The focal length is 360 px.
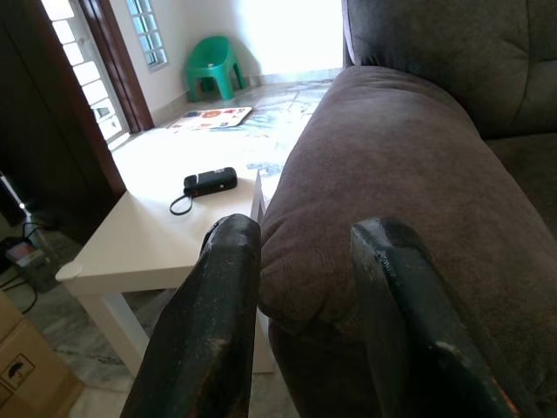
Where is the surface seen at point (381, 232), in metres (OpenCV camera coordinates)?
(0.025, 0.007, 0.086)

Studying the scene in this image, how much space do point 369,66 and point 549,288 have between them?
1.816 ft

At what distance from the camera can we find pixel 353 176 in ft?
1.00

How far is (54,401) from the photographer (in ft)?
2.54

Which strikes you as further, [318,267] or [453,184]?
[453,184]

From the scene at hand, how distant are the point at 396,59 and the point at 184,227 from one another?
523 mm

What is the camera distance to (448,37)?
60.5 centimetres

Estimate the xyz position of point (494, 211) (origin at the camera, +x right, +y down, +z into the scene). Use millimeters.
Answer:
(174, 5, 280)

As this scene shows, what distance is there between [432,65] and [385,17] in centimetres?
12.1

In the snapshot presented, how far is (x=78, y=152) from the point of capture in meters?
0.88

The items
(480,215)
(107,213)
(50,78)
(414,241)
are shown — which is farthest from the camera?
(107,213)

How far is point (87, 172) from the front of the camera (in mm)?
906

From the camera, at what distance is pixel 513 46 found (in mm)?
594

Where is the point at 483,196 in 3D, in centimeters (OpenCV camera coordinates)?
(17.3, -0.7, 29.3)

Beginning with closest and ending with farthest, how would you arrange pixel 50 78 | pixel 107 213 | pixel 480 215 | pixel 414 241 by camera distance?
1. pixel 414 241
2. pixel 480 215
3. pixel 50 78
4. pixel 107 213

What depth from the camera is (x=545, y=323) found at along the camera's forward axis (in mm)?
227

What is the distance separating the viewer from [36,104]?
0.88 meters

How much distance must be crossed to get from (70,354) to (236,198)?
2.058 feet

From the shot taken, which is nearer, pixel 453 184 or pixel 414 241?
pixel 414 241

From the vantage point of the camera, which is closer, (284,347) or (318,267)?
(318,267)

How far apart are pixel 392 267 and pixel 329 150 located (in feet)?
0.98

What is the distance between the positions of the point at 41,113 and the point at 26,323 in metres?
0.51

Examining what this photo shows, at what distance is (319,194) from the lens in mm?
295
